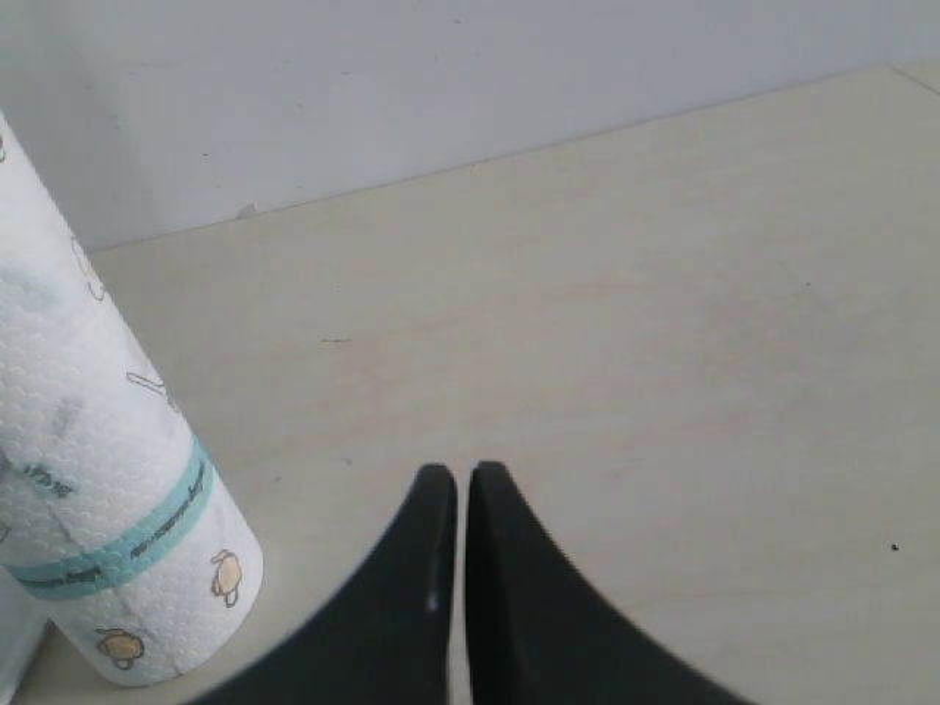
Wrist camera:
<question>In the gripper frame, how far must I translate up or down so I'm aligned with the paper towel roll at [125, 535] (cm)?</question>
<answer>9.6 down</answer>
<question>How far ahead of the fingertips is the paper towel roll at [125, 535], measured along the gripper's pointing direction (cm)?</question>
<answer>12.5</answer>
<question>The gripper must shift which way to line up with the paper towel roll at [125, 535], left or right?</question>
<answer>left</answer>
